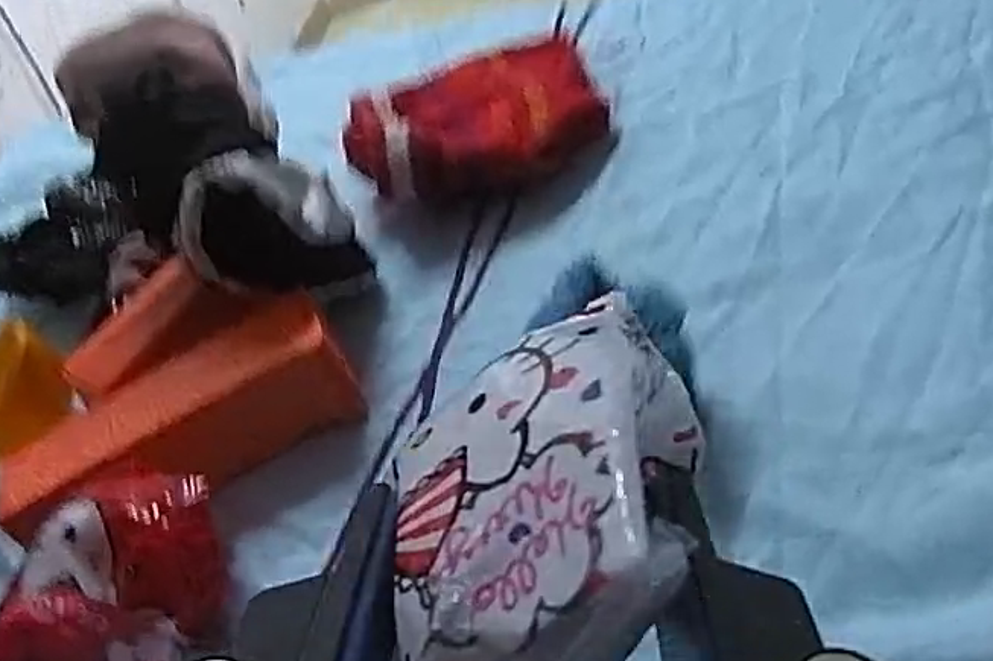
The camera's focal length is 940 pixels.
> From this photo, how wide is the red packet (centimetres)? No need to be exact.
8
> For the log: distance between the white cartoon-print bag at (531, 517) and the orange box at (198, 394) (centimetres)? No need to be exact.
12
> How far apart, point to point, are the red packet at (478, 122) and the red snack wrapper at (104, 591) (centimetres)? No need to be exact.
16
